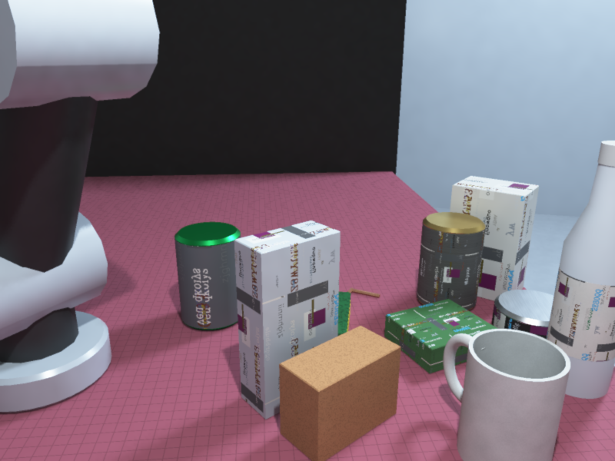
the box at (432, 332) depth estimate: 53 cm
the can at (450, 258) camera range: 60 cm
deeper object, the spot at (235, 373) vs the spot at (356, 435): the spot at (235, 373)
the spot at (4, 174) depth value: 38 cm
farther of the spot at (11, 104) and the spot at (33, 338): the spot at (33, 338)
